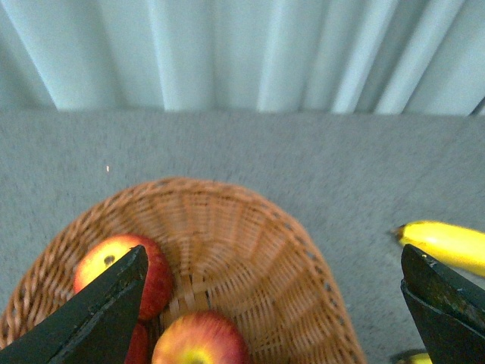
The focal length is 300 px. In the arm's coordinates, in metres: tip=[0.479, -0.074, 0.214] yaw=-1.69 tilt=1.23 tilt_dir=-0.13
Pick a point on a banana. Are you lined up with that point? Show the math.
Banana: at (457, 246)
Going straight down, the gripper lands at: (242, 344)
Error right in the image ≈ 0.213 m
Error up in the image ≈ 0.098 m
Image right, in the arm's axes = (cos(yaw), sin(yaw)) = (cos(-1.69), sin(-1.69)) = (-0.119, -0.993)
Image up, in the arm's axes = (-sin(yaw), cos(yaw)) = (0.993, -0.119)
Move = error right * image right + error up * image up = 0.213 * (-0.119, -0.993) + 0.098 * (0.993, -0.119) = (0.072, -0.223) m
New position = tip + move = (0.479, -0.074) + (0.072, -0.223) = (0.551, -0.297) m
Distance to move = sqrt(0.072^2 + (-0.223)^2) = 0.234 m
Lined up (within 0.02 m)? 0.234 >= 0.02, so no
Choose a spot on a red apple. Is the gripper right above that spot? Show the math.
Red apple: at (202, 337)
Going straight down, the gripper lands at: (242, 344)
Error right in the image ≈ -0.026 m
Error up in the image ≈ 0.001 m
Image right, in the arm's axes = (cos(yaw), sin(yaw)) = (cos(-1.69), sin(-1.69)) = (-0.119, -0.993)
Image up, in the arm's axes = (-sin(yaw), cos(yaw)) = (0.993, -0.119)
Move = error right * image right + error up * image up = -0.026 * (-0.119, -0.993) + 0.001 * (0.993, -0.119) = (0.004, 0.026) m
New position = tip + move = (0.479, -0.074) + (0.004, 0.026) = (0.483, -0.048) m
Distance to move = sqrt(0.004^2 + 0.026^2) = 0.026 m
Lined up (within 0.02 m)? 0.026 >= 0.02, so no
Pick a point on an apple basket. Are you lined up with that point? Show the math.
Apple basket: at (245, 261)
Going straight down, the gripper lands at: (242, 344)
Error right in the image ≈ 0.005 m
Error up in the image ≈ 0.083 m
Image right, in the arm's axes = (cos(yaw), sin(yaw)) = (cos(-1.69), sin(-1.69)) = (-0.119, -0.993)
Image up, in the arm's axes = (-sin(yaw), cos(yaw)) = (0.993, -0.119)
Move = error right * image right + error up * image up = 0.005 * (-0.119, -0.993) + 0.083 * (0.993, -0.119) = (0.082, -0.015) m
New position = tip + move = (0.479, -0.074) + (0.082, -0.015) = (0.561, -0.089) m
Distance to move = sqrt(0.082^2 + (-0.015)^2) = 0.083 m
Lined up (within 0.02 m)? 0.083 >= 0.02, so no
